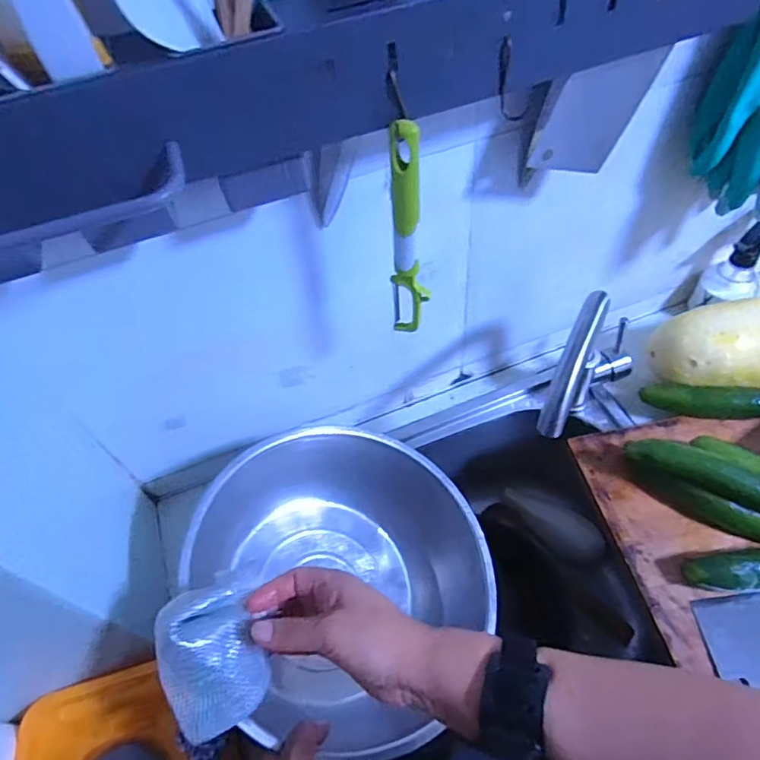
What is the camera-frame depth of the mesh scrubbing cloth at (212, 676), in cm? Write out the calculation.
Edges: (187, 590), (225, 733)
Real span parallel to the image plane ≈ 10.5 cm
Span in pixels = √((225 − 187)² + (733 − 590)²) = 148 px
Focal length ≈ 540 px
Distance = focal length × real span / span in pixels = 540 × 10.5 / 148 = 38.3 cm
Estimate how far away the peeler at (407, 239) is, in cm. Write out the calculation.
Edges: (399, 118), (413, 331)
Real span parallel to the image plane ≈ 16.2 cm
Span in pixels = √((413 − 399)² + (331 − 118)²) = 213 px
Distance = focal length × real span / span in pixels = 540 × 16.2 / 213 = 41.1 cm
